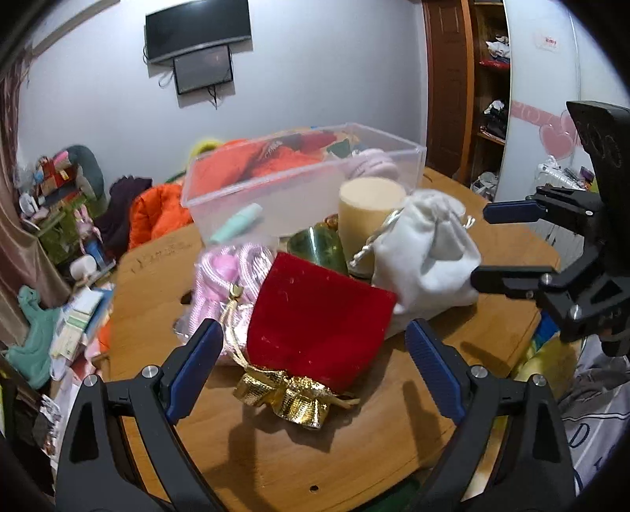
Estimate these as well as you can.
Q: distance between the red velvet pouch near (319, 327) and the cream cylinder near (370, 212)?

8.4 centimeters

Of the wooden table near (354, 440) and the cream cylinder near (370, 212), which lies nearer to the camera?

The wooden table

What's the camera's distance to the white pouch near (425, 252)?

14.3 centimeters

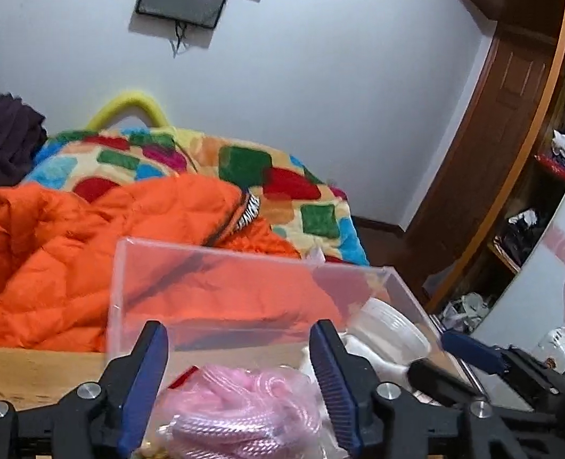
Q: distance between the tabletop near (27, 379) and pixel (496, 334)?

157.6 centimeters

Of the tabletop near (27, 379) and pixel (257, 278), which lies nearer to the camera?

The tabletop near (27, 379)

What's the camera's distance to pixel (462, 277)?

146.2 centimeters

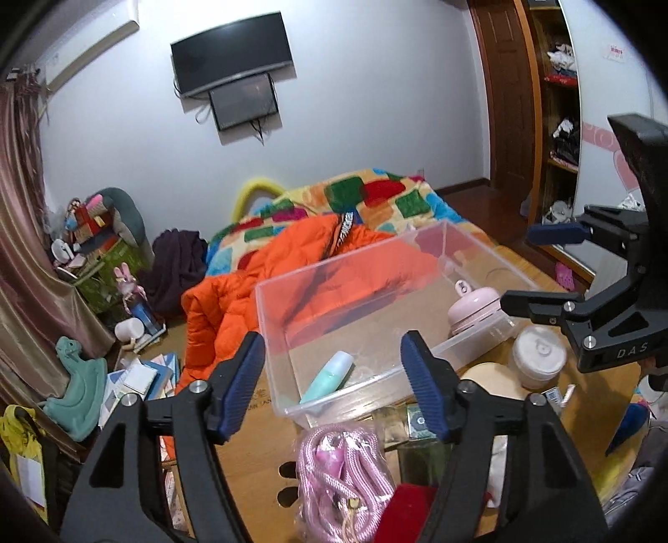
Q: distance between the mint-green tube near (328, 382) and the bunny tag near (463, 287)?

17.5 centimeters

Of the bunny tag near (463, 287) and the white round lidded jar near (539, 355), which lies nearer to the camera?

The white round lidded jar

What's the camera's distance to the mint-green tube near (328, 382)?

23.5 centimeters

